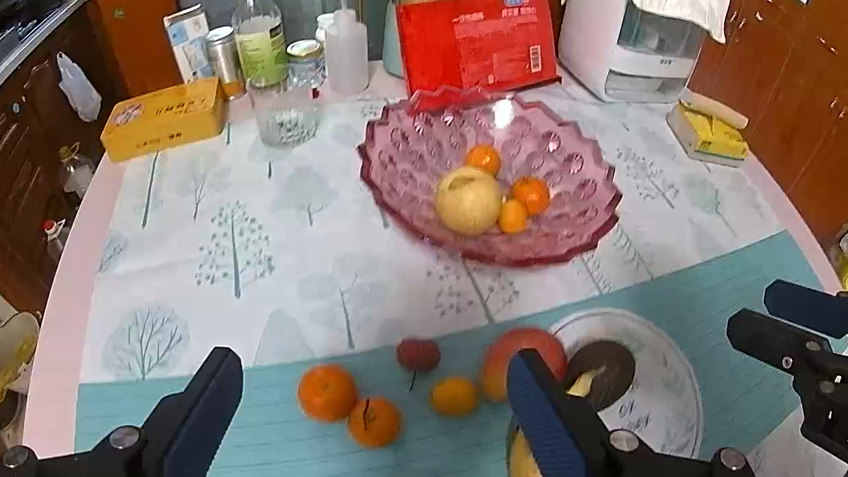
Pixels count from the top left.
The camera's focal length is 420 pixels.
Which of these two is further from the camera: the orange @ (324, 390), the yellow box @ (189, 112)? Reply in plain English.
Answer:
The yellow box is deeper.
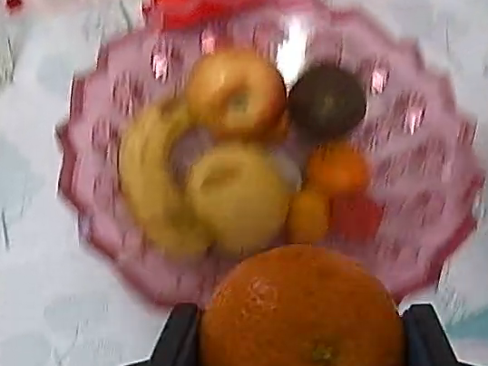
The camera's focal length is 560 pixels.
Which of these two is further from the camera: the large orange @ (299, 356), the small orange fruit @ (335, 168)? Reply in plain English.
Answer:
The small orange fruit is deeper.
